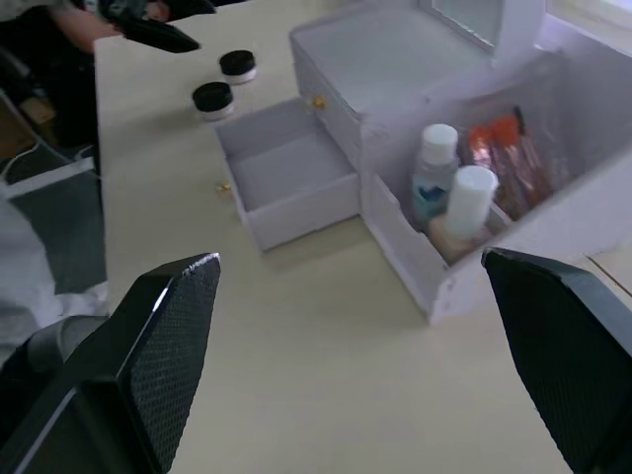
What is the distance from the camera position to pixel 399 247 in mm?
313

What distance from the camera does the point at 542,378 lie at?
0.077m

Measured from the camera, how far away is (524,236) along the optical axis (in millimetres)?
251

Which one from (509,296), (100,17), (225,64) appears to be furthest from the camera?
(225,64)

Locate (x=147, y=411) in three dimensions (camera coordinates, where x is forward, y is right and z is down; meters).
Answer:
(0.061, -0.027, 0.028)

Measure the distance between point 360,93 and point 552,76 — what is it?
15.2cm

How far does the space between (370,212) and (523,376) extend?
275 mm

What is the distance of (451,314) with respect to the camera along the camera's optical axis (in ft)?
1.000

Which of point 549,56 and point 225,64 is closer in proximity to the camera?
point 549,56

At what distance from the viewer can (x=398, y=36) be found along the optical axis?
365 mm

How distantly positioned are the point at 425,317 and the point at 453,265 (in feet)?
0.227

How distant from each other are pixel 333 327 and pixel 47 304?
927 millimetres

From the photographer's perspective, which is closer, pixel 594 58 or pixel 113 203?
pixel 594 58

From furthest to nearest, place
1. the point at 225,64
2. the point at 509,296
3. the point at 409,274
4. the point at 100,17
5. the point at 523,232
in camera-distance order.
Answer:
the point at 225,64
the point at 100,17
the point at 409,274
the point at 523,232
the point at 509,296

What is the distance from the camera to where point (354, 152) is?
326 mm

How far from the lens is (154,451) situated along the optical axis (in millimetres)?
63

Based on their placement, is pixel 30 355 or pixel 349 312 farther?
pixel 30 355

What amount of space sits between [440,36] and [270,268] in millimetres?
260

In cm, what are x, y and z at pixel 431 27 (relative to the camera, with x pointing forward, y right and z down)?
(36.0, 10.7, -19.3)

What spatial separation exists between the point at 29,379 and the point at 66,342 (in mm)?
48

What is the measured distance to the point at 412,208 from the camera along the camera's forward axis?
1.057 ft

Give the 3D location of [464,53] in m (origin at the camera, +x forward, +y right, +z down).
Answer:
(0.318, 0.122, -0.148)

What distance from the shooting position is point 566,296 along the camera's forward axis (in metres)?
0.070
